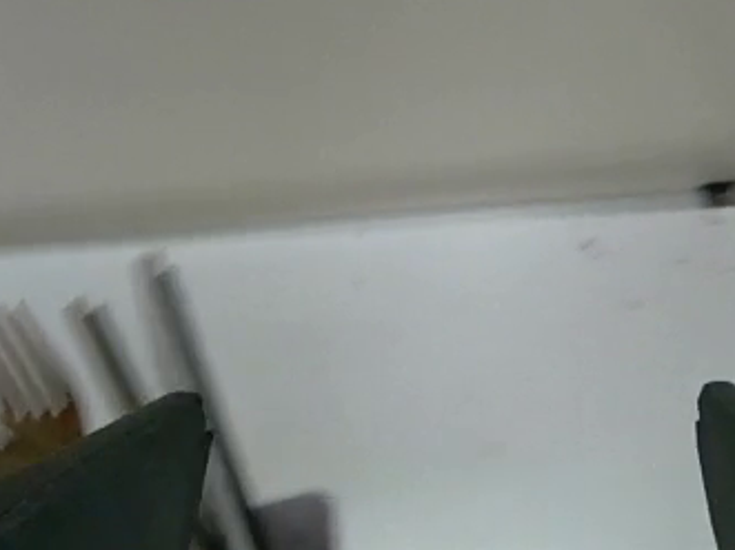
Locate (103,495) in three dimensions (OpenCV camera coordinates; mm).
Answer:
(-33, 28, 114)

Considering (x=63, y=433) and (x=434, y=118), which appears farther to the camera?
(x=434, y=118)

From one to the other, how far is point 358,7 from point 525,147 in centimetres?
13.5

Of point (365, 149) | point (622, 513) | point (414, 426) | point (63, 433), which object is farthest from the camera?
point (365, 149)

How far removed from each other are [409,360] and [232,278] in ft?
0.348

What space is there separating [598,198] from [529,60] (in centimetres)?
12.2

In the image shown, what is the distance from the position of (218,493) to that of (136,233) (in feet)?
0.861

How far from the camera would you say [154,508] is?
0.425ft

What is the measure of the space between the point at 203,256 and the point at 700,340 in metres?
0.270

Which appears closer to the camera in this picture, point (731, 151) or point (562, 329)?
point (562, 329)

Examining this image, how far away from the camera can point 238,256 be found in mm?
487

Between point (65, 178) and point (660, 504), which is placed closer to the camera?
point (660, 504)

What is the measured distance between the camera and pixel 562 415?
0.427 m

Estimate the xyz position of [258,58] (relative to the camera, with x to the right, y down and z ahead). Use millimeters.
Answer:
(-48, -99, 411)

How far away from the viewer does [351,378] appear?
443mm

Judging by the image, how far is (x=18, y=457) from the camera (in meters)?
0.291

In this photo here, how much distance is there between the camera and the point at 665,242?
1.580ft

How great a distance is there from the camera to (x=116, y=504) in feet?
0.384

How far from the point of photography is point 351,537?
40.0 centimetres

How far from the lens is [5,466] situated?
0.956 ft

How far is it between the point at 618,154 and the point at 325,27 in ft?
0.625

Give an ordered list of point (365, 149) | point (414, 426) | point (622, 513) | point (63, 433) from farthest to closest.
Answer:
point (365, 149), point (414, 426), point (622, 513), point (63, 433)

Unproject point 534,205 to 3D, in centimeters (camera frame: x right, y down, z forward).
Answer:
(9.8, -4.1, 50.9)
